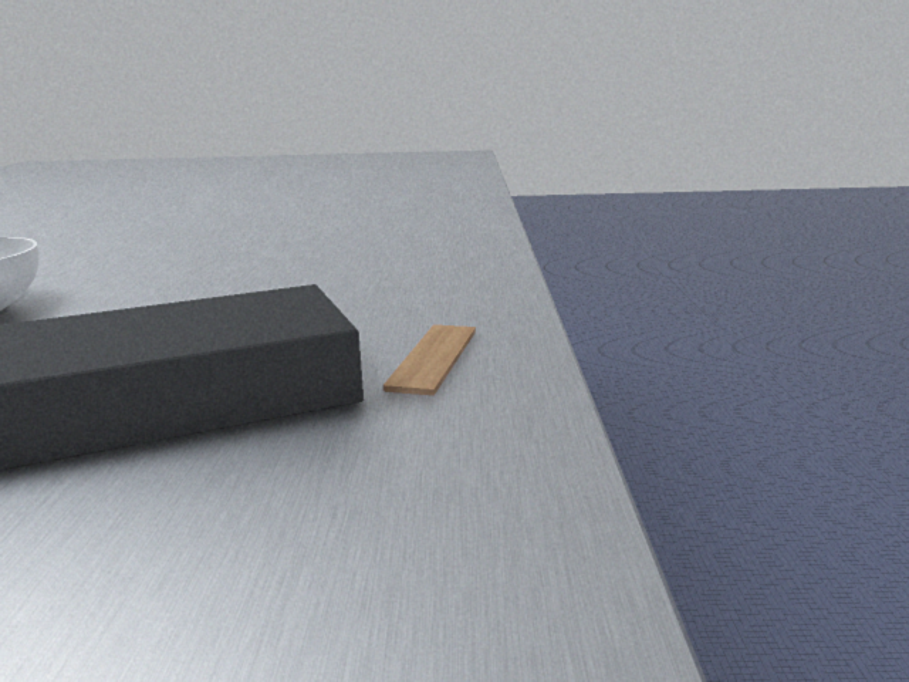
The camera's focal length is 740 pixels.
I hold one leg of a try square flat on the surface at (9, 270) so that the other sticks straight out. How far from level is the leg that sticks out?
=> 8°
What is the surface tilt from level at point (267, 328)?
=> 0°
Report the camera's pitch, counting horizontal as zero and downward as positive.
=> 20°
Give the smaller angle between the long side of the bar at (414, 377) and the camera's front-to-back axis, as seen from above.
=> 15°
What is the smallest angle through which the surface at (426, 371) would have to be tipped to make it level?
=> 0°
